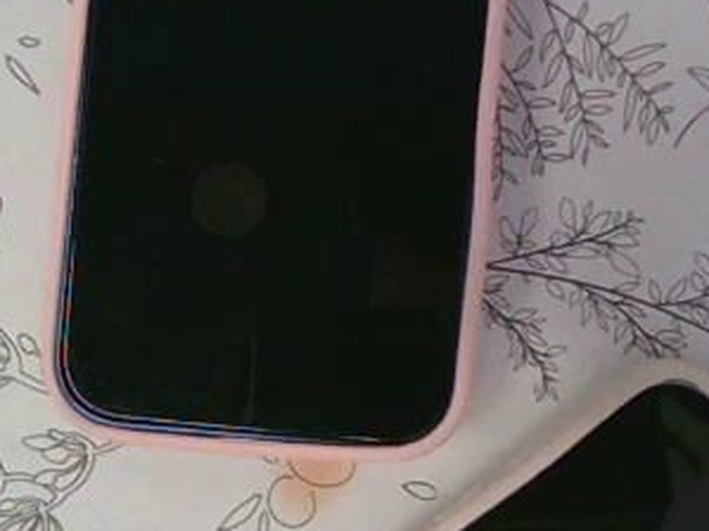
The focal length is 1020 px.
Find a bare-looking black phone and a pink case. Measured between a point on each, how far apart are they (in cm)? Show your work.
Bare-looking black phone: pixel (280, 143), depth: about 18.0 cm
Pink case: pixel (425, 444), depth: about 17.9 cm
Offset in the image plane: about 5.9 cm
Depth offset = 18.0 - 17.9 = 0.1 cm
Straight-line distance = sqrt(offset in the image plane^2 + depth offset^2) = sqrt(5.9^2 + 0.1^2) = 5.9 cm
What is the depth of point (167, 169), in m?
0.179
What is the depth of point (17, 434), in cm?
18.8
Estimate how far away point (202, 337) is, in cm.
17.8
